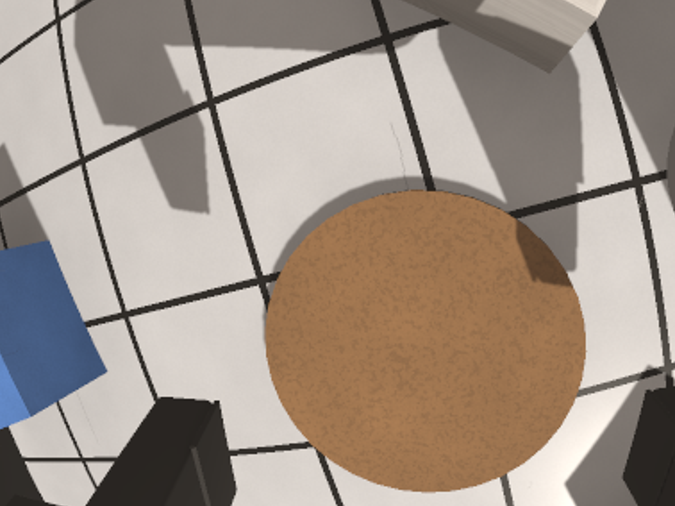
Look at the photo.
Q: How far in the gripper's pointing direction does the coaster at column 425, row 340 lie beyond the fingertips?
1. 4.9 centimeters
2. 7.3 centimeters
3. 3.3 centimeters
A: 1. 4.9 centimeters
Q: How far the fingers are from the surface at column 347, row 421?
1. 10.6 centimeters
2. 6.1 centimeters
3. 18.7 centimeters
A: 2. 6.1 centimeters
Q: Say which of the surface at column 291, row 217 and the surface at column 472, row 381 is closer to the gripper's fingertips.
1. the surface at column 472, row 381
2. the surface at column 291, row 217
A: 1. the surface at column 472, row 381
